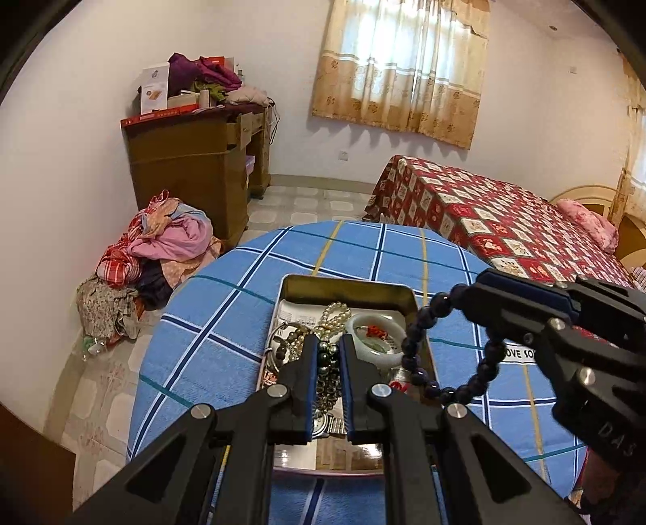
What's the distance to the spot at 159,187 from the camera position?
~0.987 metres
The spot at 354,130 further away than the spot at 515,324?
yes
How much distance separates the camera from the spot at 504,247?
~0.514 metres
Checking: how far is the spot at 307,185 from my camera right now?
~2.195 metres
